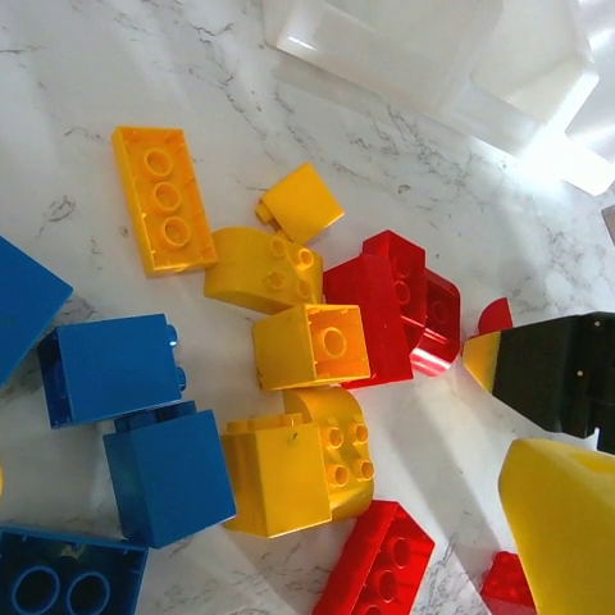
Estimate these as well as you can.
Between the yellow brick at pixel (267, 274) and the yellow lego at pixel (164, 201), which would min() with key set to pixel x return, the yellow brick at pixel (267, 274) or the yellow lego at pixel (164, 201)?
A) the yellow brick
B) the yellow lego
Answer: B
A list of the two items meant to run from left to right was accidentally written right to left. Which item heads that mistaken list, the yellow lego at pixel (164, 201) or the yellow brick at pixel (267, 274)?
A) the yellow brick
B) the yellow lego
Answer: A
